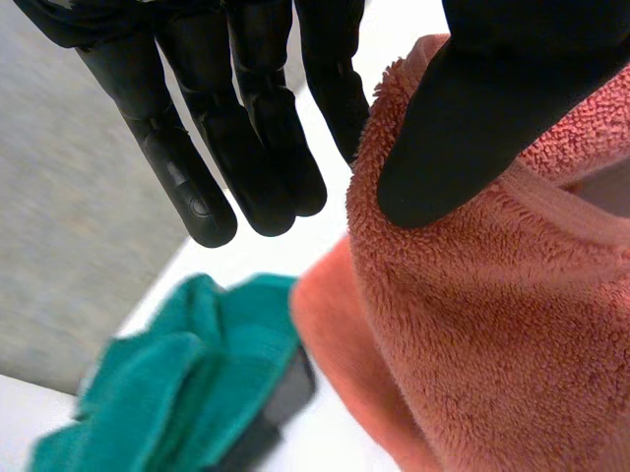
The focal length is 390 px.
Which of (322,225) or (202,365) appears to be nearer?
(202,365)

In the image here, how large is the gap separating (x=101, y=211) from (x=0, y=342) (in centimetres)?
25.3

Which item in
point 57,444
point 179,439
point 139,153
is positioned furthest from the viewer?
point 139,153

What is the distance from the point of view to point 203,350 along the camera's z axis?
0.273 m

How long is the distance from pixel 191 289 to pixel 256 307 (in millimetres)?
87

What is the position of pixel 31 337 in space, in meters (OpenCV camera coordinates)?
(-0.457, 0.158, 0.614)

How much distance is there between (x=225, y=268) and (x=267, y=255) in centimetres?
8.5

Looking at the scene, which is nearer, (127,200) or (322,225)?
(322,225)

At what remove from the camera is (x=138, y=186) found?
63.7cm

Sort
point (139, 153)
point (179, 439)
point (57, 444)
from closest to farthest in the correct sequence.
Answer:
point (179, 439), point (57, 444), point (139, 153)

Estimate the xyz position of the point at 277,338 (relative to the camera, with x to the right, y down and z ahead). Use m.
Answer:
(-0.033, 0.085, 0.328)

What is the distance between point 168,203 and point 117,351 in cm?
34.9

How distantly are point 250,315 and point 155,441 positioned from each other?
13.0 cm

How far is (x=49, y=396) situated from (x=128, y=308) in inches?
7.00

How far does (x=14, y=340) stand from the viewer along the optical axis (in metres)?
0.605

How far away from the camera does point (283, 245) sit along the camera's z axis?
1.500ft

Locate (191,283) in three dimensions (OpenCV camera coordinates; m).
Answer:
(-0.136, 0.049, 0.422)

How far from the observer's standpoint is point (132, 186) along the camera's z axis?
2.073 feet

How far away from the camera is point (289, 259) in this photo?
43.1cm

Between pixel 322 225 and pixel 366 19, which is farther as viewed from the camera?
pixel 366 19

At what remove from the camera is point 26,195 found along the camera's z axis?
22.14 inches

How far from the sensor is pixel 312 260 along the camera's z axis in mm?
403

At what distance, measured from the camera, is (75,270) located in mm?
622
